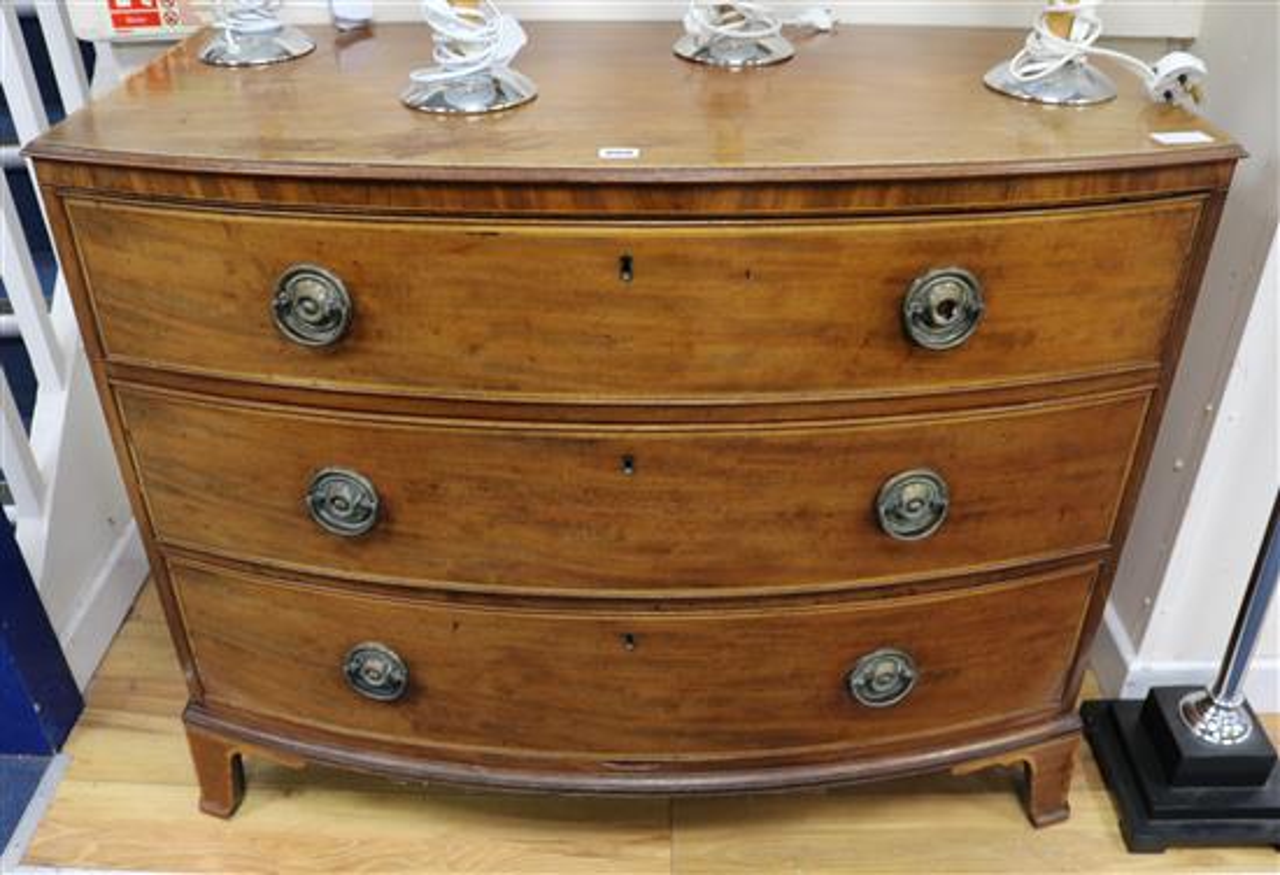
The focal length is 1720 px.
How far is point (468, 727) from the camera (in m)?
1.83
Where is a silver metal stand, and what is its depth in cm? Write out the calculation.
Pixel: (1055, 84)
Opposite edges: (983, 80), (1113, 87)
Apparent size = √((1113 − 983)² + (87 − 80)²) = 130 px
True size ≈ 12.5 cm
Depth = focal length × true size / apparent size = 1720 × 12.5 / 130 = 165.4 cm
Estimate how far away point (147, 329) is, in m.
1.62
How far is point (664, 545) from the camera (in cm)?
167.4
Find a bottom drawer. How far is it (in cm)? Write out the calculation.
Pixel: (631, 671)
Opposite edges: (198, 664), (1064, 671)
Apparent size = √((1064 − 198)² + (671 − 664)²) = 866 px
True size ≈ 90.3 cm
Depth = focal length × true size / apparent size = 1720 × 90.3 / 866 = 179.3 cm
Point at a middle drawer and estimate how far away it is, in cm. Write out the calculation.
Pixel: (629, 492)
Opposite edges: (147, 492), (1118, 499)
Apparent size = √((1118 − 147)² + (499 − 492)²) = 971 px
True size ≈ 94.3 cm
Depth = focal length × true size / apparent size = 1720 × 94.3 / 971 = 167.0 cm
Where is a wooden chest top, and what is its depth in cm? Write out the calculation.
Pixel: (627, 108)
Opposite edges: (59, 126), (1232, 145)
Apparent size = √((1232 − 59)² + (145 − 126)²) = 1173 px
True size ≈ 108.9 cm
Depth = focal length × true size / apparent size = 1720 × 108.9 / 1173 = 159.7 cm
